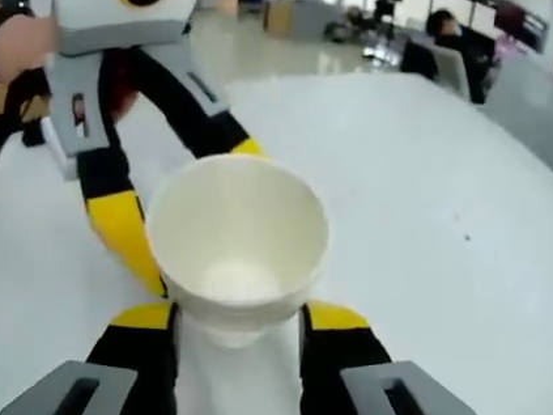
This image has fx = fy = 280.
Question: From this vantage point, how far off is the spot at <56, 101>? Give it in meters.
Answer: 0.091 meters

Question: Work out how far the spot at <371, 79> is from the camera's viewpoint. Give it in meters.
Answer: 0.687 meters

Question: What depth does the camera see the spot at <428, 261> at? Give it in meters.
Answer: 0.256 meters

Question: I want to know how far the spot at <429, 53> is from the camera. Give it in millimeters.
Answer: 3111 millimeters

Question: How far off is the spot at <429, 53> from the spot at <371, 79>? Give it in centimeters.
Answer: 361.7 centimeters

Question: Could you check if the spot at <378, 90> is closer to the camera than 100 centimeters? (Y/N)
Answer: Y

